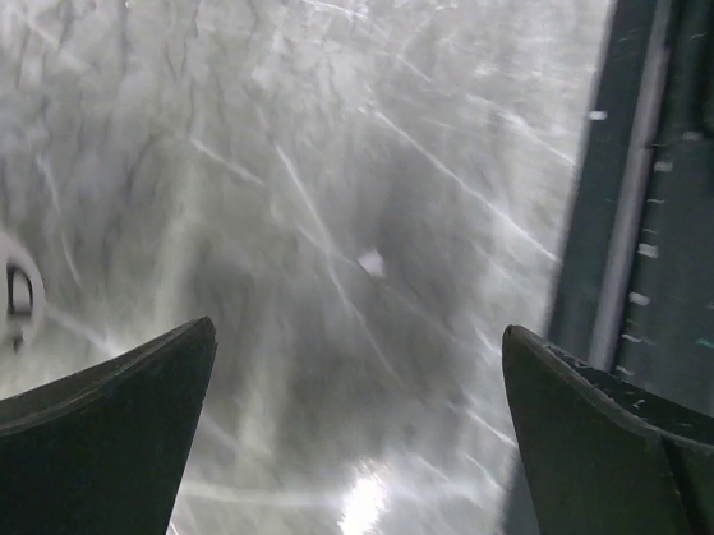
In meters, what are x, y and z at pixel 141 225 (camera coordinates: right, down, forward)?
(-0.075, -0.015, 0.177)

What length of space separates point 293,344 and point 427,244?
6.3cm

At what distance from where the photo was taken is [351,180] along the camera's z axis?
0.621 feet

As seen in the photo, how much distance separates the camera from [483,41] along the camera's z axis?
20.1 cm

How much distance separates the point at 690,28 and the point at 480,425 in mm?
196

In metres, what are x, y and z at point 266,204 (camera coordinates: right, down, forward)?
(-0.033, -0.023, 0.184)

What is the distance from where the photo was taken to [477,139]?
0.198m

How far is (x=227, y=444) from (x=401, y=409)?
0.063 metres

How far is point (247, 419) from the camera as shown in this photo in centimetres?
17.7

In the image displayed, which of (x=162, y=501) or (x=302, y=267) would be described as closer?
(x=162, y=501)

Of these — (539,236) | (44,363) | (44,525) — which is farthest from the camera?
(539,236)

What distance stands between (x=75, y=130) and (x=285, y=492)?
146 mm

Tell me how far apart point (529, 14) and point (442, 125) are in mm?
63

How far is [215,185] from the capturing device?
182mm

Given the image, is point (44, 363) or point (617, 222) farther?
point (617, 222)

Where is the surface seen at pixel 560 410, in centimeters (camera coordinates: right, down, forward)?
(4.2, 2.9, 10.0)

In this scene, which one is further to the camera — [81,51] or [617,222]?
[617,222]

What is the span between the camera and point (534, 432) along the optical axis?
0.379 ft

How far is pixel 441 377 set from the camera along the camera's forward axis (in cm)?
18.8

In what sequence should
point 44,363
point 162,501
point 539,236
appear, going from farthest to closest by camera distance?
point 539,236 > point 44,363 > point 162,501

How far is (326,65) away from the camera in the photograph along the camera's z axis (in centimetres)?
19.1

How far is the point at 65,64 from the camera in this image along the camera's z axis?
0.585 feet

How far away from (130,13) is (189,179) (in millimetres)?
64
